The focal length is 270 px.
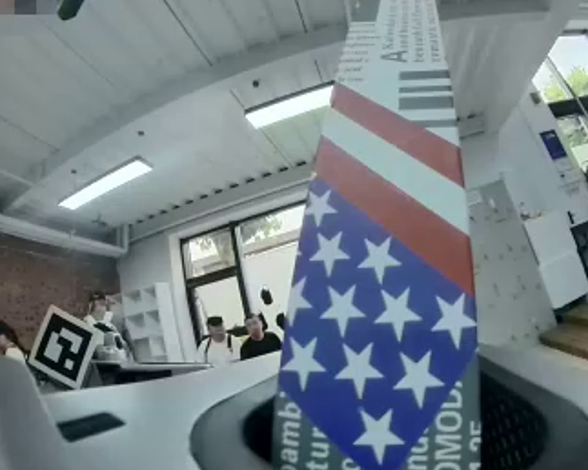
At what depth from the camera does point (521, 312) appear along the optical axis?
2.169 meters

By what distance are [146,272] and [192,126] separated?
277.4 centimetres

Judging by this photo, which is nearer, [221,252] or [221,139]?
[221,139]

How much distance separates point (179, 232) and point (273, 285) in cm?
169.4

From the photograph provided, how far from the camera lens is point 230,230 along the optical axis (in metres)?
4.401

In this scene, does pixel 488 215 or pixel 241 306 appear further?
pixel 241 306

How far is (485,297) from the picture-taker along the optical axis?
7.693 ft

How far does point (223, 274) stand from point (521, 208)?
13.710 ft

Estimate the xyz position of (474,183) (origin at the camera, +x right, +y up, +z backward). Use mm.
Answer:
(2283, 662, -2971)

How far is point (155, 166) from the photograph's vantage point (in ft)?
10.322

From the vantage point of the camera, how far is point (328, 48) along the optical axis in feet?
5.501

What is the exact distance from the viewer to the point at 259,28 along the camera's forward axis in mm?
1680

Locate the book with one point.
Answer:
(379, 290)

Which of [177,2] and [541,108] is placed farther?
[541,108]

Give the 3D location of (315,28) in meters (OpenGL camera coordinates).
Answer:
(0.061, 1.473, -1.704)

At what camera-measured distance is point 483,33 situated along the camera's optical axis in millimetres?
1657

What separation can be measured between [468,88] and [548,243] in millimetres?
2039

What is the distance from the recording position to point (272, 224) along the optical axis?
166.58 inches
